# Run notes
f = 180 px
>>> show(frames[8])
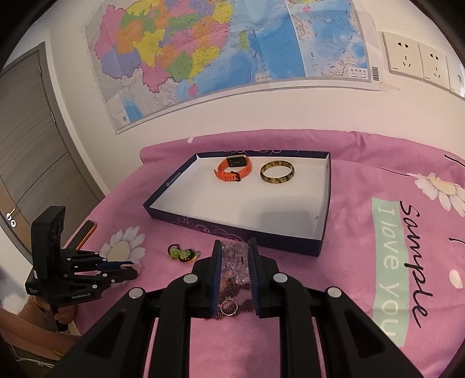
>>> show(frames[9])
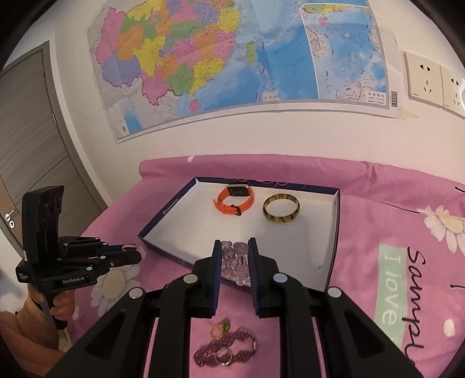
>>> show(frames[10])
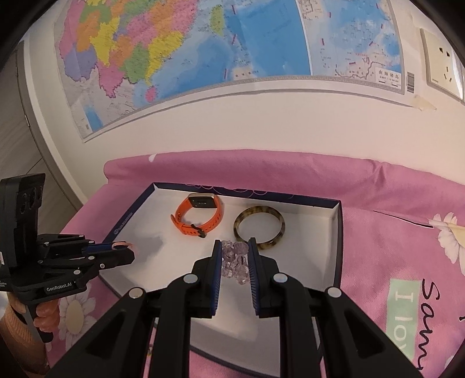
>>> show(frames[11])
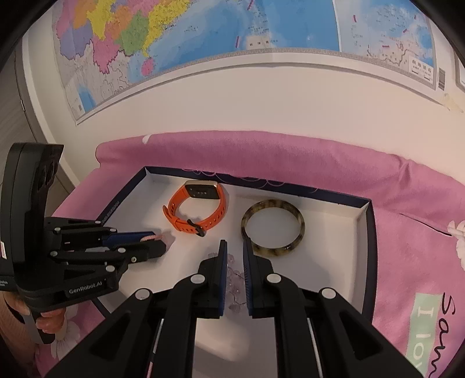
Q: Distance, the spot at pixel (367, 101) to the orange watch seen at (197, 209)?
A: 24.0 cm.
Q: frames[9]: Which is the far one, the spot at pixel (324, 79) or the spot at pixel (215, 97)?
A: The spot at pixel (215, 97).
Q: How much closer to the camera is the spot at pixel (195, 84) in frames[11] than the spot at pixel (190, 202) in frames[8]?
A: 10.6 cm.
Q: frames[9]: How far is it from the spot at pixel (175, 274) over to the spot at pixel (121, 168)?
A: 78.5 cm.
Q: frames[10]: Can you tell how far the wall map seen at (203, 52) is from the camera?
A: 18.9 cm.
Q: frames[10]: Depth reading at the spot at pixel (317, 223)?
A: 19.7 cm.
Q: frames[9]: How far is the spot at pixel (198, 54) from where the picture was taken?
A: 27.8 cm.
